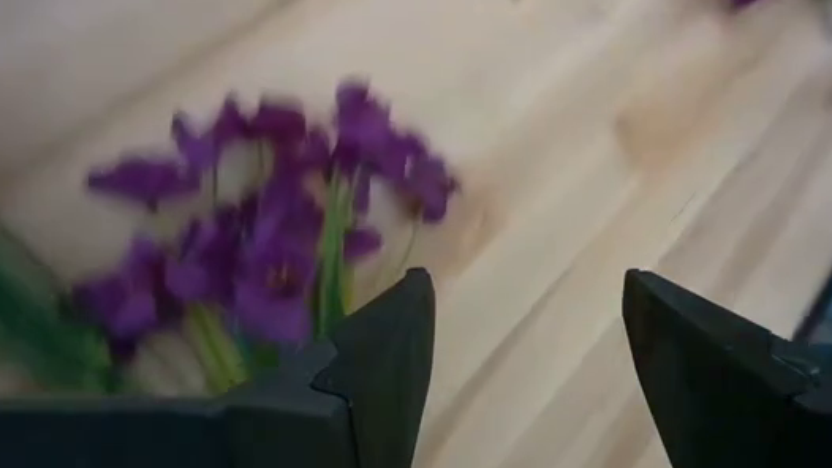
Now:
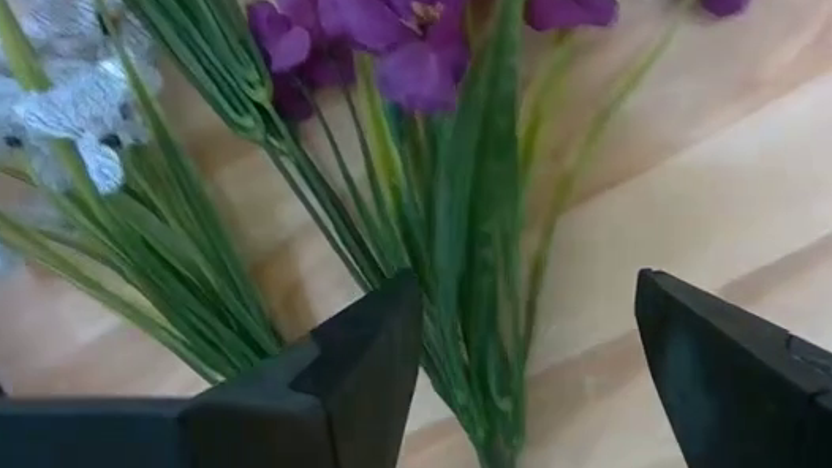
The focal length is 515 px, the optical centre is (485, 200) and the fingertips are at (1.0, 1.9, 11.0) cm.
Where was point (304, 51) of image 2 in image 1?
[150, 314]
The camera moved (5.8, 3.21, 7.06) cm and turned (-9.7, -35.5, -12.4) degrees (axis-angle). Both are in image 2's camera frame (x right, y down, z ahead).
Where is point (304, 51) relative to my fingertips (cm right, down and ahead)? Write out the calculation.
Same point in image 1: (150, 314)
Lens distortion: small
Without the rotation = (150, 314) rotated by (9.7, 35.5, 12.4) degrees = (503, 182)
Disparity in x = 503 − 304 = 199 px
Pixels from centre = 503 − 485 = 18 px
Depth = (focal length × move right − pixels from centre × move ahead) / disparity = (515 × 5.8 − 18 × 7.06) / 199 = (2987 − 127.08) / 199 = 2859.92 / 199 = 14.4 cm
Right of the camera = (x − centre x) × depth / focal length = (304 − 485) × 14.4 / 515 = -5.1 cm
Down from the camera = (y − centre y) × depth / focal length = (51 − 200) × 14.4 / 515 = -4.2 cm
From the fingertips = (right, down, depth) − fingertips = (-5.1, -4.2, 14.4) − (1.0, 1.9, 11.0) = (-6.1, -6.1, 3.4) cm
If I closed now, would that point be between the fingertips? no
